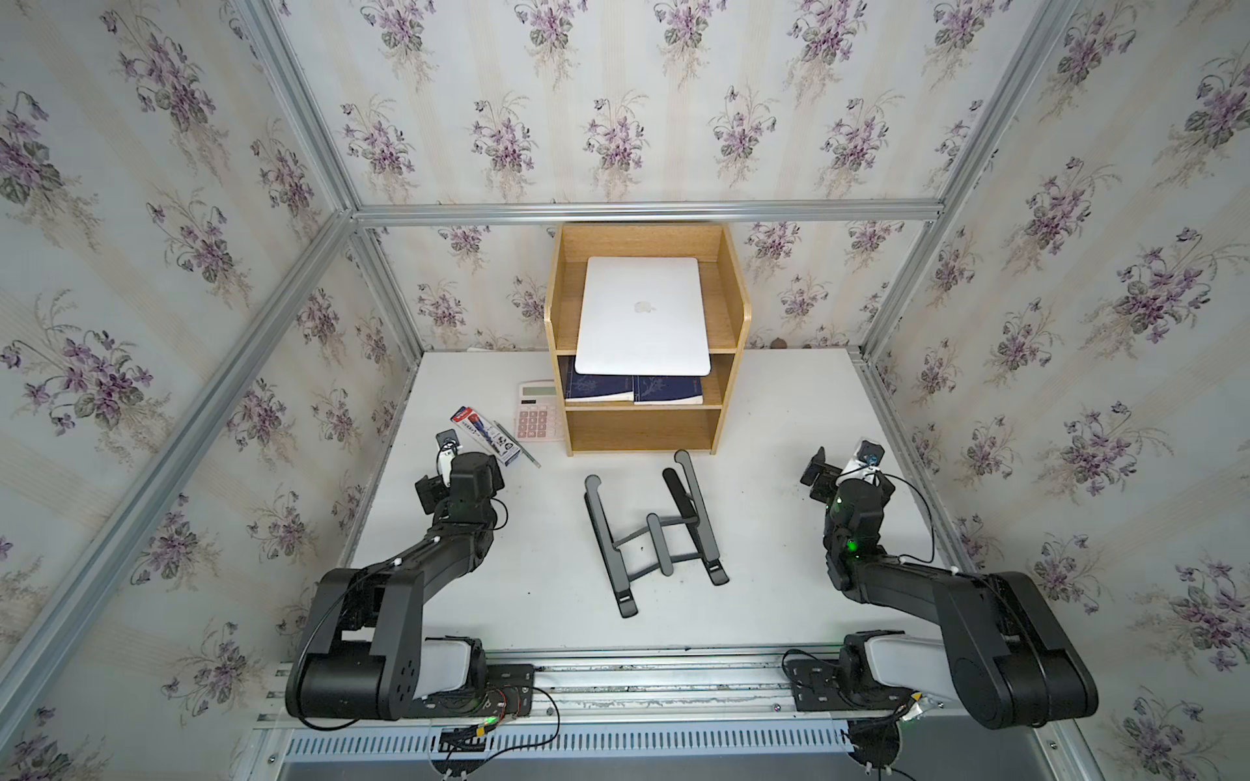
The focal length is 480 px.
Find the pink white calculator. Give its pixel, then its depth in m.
(538, 411), 1.081 m
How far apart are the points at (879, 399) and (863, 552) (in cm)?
57.5
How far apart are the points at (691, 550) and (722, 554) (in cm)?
5.9
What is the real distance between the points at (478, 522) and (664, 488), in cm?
40.7
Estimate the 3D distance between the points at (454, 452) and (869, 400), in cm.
93.6
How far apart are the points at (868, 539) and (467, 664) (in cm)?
58.8
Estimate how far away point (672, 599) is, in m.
0.845
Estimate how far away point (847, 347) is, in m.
1.272
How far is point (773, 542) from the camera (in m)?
0.909
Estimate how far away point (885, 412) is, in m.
1.143
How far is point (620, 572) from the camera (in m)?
0.838
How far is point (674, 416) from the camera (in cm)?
107.3
